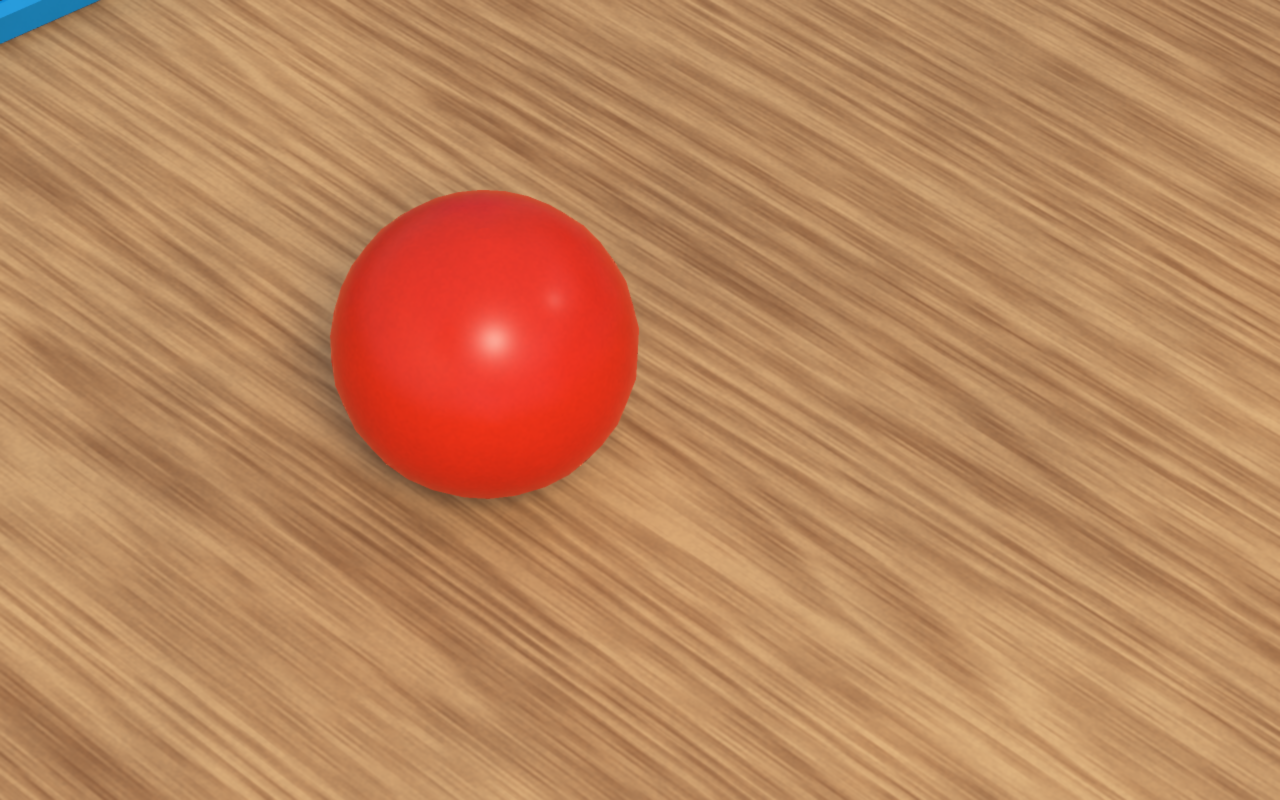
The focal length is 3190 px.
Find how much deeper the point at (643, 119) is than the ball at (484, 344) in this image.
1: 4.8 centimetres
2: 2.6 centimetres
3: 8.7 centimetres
3
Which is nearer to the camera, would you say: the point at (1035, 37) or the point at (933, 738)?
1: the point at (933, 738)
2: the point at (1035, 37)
1
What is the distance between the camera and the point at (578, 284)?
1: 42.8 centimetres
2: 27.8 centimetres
1
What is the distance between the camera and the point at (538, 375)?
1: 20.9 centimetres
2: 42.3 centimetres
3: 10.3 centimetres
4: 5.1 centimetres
2
